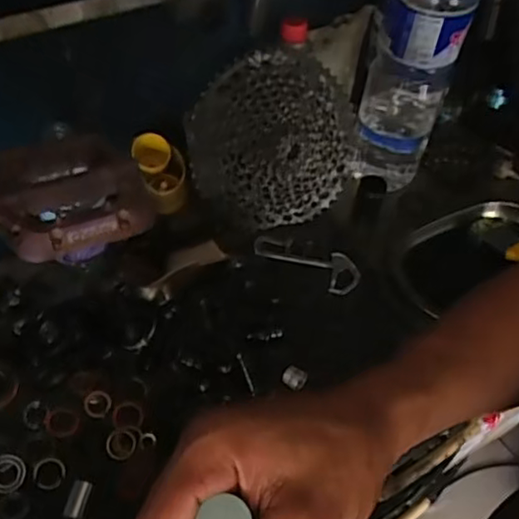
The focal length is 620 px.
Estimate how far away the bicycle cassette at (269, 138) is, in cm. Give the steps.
Edge pixels: (269, 49), (269, 229)
Physical size: about 20.3 cm
Size in the image = 229 - 49 = 180 px
Depth = focal length * physical size / size in the image = 620 * 20.3 / 180 = 69.9 cm
